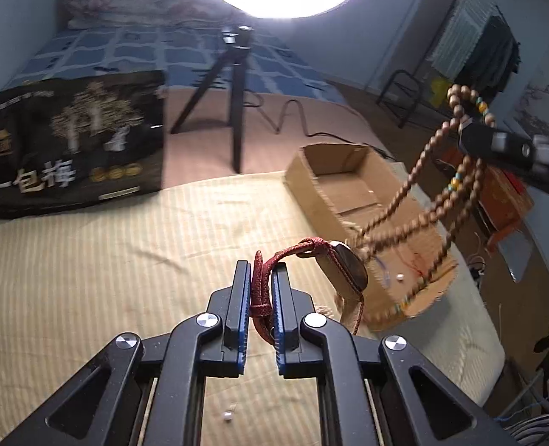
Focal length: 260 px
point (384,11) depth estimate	133.2 cm
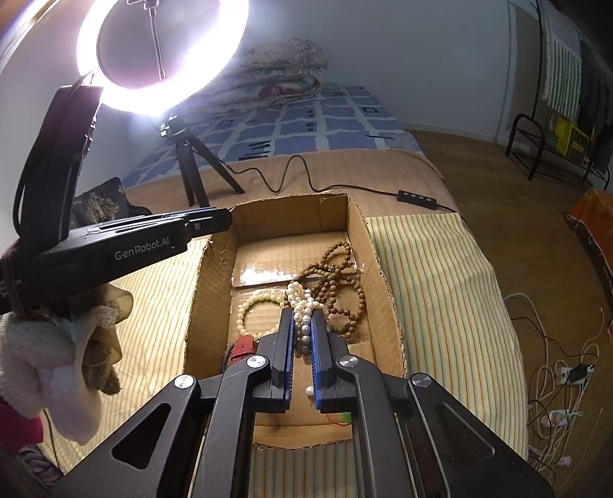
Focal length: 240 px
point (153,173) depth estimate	61.7 cm
